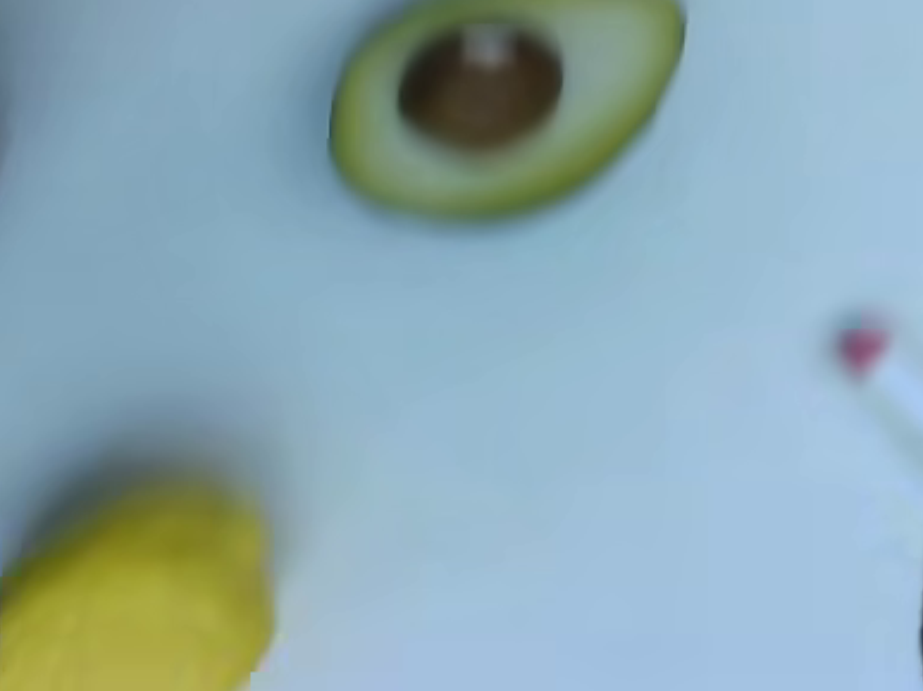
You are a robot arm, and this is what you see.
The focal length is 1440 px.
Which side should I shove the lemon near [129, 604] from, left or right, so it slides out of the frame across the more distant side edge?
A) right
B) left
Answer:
B
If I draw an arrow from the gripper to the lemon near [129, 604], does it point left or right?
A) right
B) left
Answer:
B
